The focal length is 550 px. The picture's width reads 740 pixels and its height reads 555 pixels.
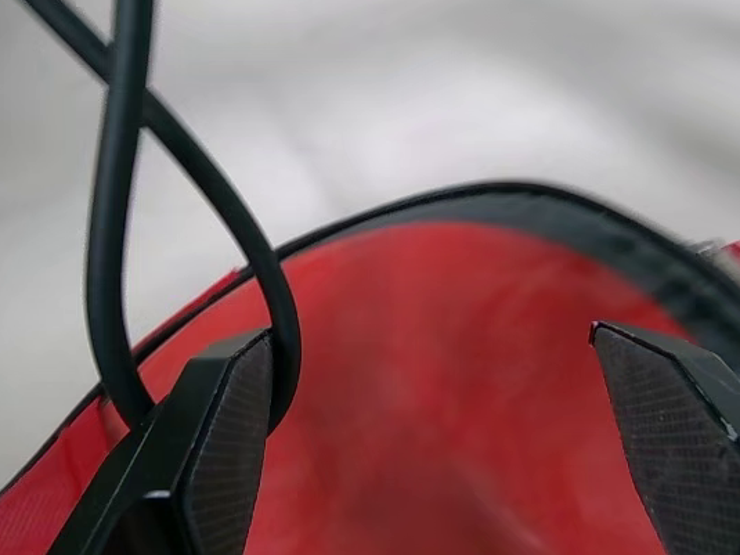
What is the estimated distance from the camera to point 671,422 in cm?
7.6

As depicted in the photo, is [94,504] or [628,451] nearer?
[94,504]

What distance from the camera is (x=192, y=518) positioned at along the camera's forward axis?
0.062 meters

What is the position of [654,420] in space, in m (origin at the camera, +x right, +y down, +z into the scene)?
(0.043, 0.022, 0.081)

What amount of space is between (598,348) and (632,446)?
2.2 centimetres

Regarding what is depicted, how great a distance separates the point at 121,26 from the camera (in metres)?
0.078

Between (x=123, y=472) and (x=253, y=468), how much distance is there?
2.5 cm

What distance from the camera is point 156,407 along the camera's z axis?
2.82 inches

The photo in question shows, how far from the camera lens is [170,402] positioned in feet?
0.236

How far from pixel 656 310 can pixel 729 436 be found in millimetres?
96

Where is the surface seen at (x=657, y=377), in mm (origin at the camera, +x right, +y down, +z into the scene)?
(43, 15, 80)

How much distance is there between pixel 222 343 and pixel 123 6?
0.052 metres

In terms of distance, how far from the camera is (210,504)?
66 mm

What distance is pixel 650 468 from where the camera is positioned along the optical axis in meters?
0.081

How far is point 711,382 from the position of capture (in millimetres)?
72

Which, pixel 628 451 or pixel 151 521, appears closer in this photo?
pixel 151 521
